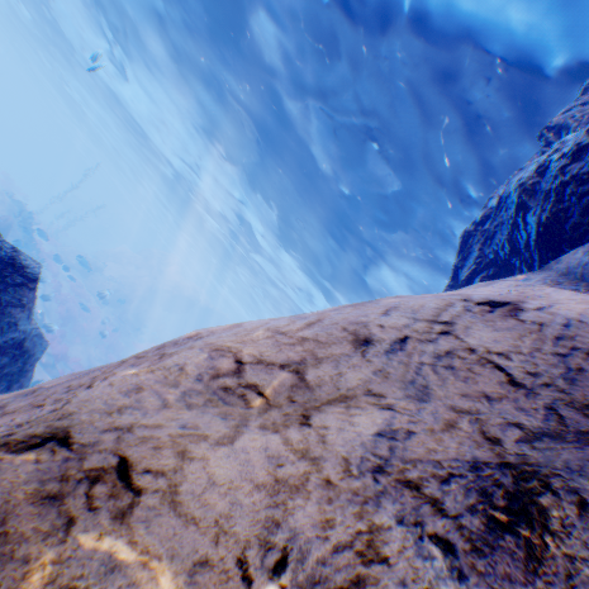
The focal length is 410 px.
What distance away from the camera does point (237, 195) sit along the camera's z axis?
859 inches

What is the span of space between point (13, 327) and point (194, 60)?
1315cm

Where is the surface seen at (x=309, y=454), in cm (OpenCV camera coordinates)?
(4, 53, 144)

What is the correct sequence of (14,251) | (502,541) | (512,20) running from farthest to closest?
1. (512,20)
2. (14,251)
3. (502,541)

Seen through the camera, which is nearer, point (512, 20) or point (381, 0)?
point (512, 20)

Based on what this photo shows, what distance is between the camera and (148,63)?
17.3 m

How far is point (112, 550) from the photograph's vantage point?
42.9 inches

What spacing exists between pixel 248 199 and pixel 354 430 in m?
20.3

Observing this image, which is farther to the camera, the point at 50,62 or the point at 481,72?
the point at 50,62

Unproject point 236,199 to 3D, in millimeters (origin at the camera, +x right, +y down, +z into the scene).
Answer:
(-3398, -5471, 22479)

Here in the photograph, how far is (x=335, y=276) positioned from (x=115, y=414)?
18.6 meters

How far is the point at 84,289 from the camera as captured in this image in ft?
96.5

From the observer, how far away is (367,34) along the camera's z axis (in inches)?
317

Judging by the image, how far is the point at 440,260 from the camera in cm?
1235

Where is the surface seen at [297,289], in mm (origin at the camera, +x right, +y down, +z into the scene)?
(24, -440, 26932)

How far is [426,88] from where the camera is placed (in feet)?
26.6

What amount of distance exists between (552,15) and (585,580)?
6.97m

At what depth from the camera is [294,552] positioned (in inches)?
45.1

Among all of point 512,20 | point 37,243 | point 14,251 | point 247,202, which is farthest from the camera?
point 37,243

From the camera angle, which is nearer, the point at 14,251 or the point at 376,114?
the point at 14,251

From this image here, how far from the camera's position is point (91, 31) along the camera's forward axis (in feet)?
64.4

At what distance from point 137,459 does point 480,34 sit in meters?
7.93

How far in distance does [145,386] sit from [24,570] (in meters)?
0.73
